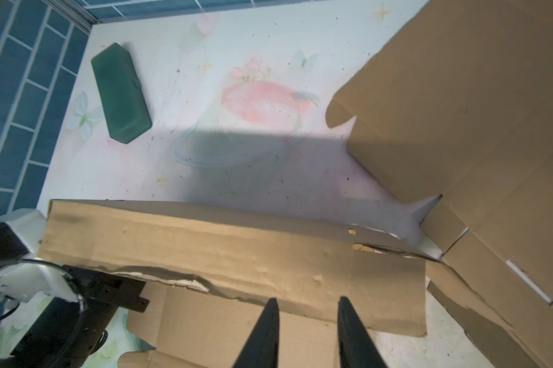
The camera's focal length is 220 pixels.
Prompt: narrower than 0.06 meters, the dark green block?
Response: no

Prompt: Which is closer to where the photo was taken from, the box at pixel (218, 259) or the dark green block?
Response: the box

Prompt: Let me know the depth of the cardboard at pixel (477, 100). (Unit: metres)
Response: around 0.302 meters

